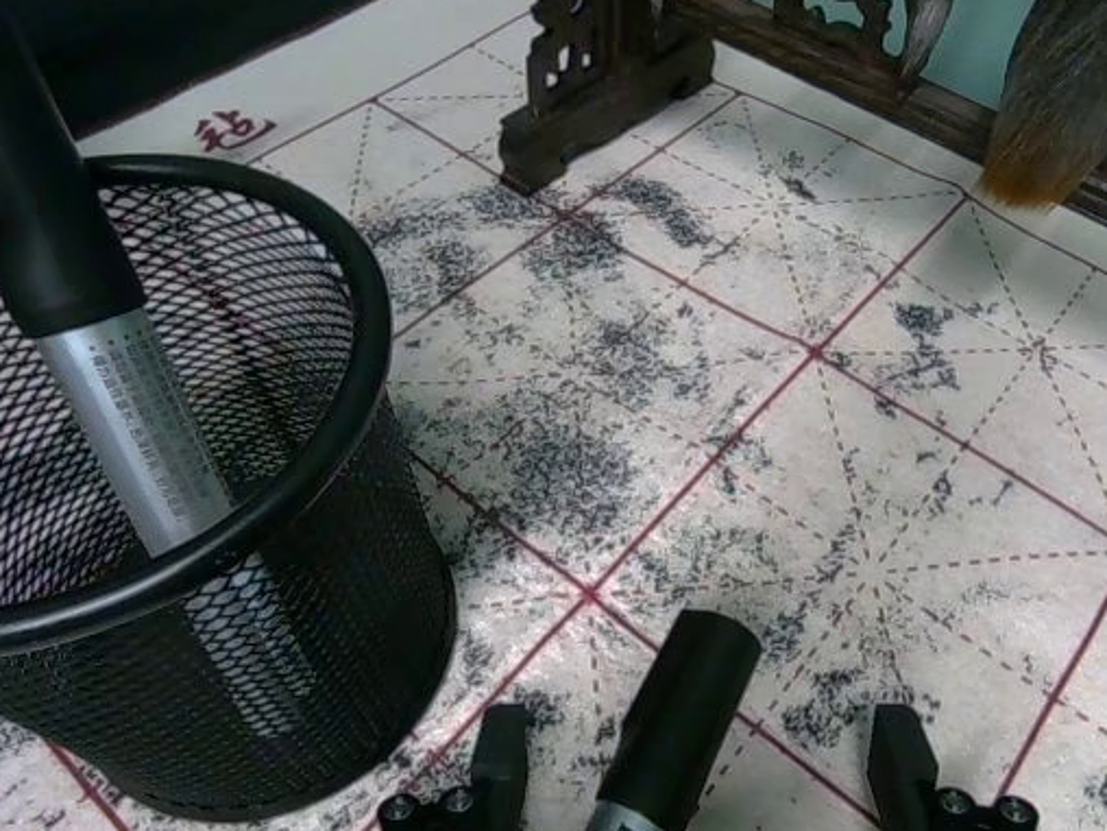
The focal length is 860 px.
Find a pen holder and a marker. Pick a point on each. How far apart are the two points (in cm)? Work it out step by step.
Pen holder: at (249, 677), depth: about 13.1 cm
Marker: at (670, 757), depth: about 16.9 cm
Offset in the image plane: about 7.0 cm
Depth offset = 16.9 - 13.1 = 3.8 cm
Straight-line distance = sqrt(offset in the image plane^2 + depth offset^2) = sqrt(7.0^2 + 3.8^2) = 8.0 cm
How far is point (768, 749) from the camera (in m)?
0.186
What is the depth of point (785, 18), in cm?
24.2
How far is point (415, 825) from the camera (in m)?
0.130
